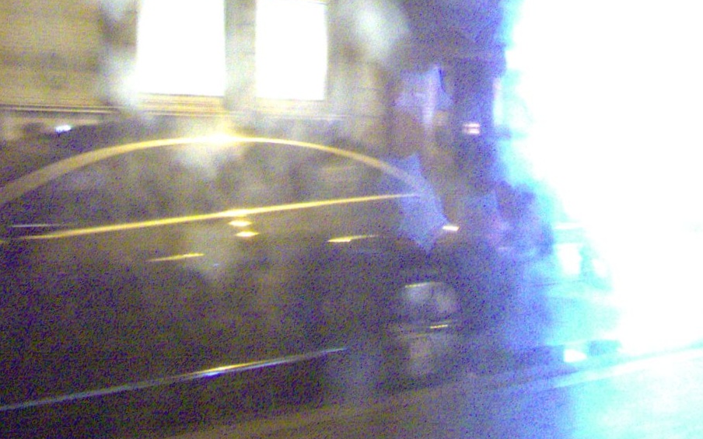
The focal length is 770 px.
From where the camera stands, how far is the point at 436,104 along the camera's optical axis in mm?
10349

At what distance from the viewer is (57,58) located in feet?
23.9

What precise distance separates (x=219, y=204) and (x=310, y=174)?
2.09 ft

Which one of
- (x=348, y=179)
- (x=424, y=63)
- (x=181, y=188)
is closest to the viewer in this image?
(x=181, y=188)

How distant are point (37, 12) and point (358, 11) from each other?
3770mm

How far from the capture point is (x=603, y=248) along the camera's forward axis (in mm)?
8644

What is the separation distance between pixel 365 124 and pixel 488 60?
2169mm

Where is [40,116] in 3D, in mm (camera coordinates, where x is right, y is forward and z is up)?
(-3005, 7083, 944)

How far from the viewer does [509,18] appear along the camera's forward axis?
10377mm

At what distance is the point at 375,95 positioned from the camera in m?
9.33

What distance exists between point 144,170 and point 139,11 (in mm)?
3518

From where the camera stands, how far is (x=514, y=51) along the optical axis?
1048 centimetres

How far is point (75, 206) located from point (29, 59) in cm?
436

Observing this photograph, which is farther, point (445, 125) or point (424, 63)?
point (445, 125)

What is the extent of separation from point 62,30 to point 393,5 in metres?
3.98

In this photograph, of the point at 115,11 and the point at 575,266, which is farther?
the point at 575,266

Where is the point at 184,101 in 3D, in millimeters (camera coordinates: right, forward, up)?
(-1825, 8179, 1236)

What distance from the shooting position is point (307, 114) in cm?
895

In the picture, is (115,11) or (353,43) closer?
(115,11)

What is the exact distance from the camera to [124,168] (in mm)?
4821

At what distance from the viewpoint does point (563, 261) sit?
9023mm

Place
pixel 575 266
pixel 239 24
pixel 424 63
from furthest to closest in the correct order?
pixel 424 63 → pixel 575 266 → pixel 239 24

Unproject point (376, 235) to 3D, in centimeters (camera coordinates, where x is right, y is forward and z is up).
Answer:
(14, 440, -8)
